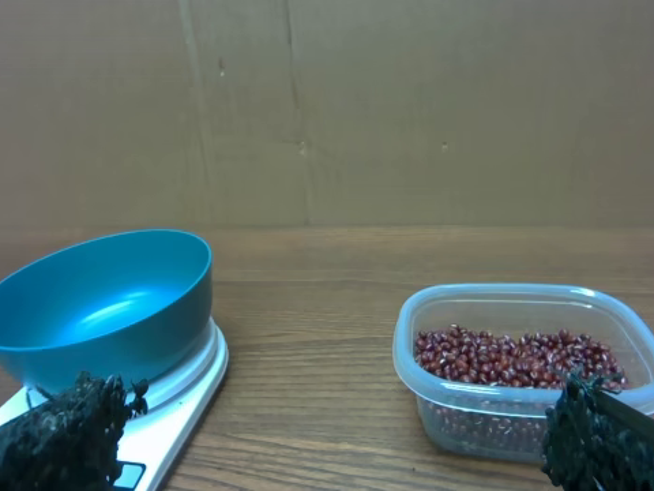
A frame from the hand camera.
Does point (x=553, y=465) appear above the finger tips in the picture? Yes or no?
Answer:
No.
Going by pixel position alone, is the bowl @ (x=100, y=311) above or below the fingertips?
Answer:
In the photo, the bowl @ (x=100, y=311) is above the fingertips.
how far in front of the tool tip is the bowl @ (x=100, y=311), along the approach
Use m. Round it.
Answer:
0.26 m along the approach axis.
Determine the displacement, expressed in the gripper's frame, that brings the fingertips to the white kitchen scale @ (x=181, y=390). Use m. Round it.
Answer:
Move 0.12 m to the left, 0.16 m down and 0.18 m forward.
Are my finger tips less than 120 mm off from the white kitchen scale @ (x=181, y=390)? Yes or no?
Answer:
no
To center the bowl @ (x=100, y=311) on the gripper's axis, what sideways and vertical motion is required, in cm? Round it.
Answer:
In gripper coordinates, pointing the fingers straight at the bowl @ (x=100, y=311) calls for a shift of 22 cm to the left and 15 cm down.
